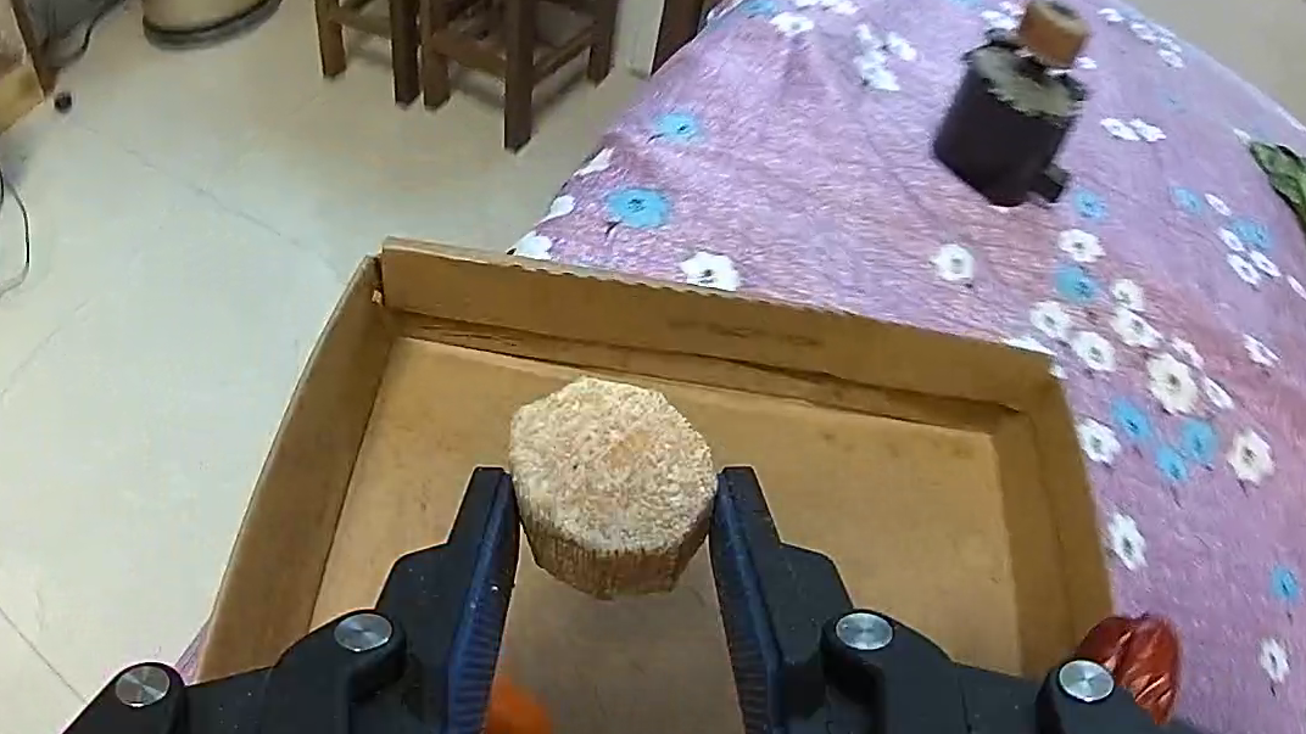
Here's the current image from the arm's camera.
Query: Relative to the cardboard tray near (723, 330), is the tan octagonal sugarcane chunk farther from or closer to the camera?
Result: closer
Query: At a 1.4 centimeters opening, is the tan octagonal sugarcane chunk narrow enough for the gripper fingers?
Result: no
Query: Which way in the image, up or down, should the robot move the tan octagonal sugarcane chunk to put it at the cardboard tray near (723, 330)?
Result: up
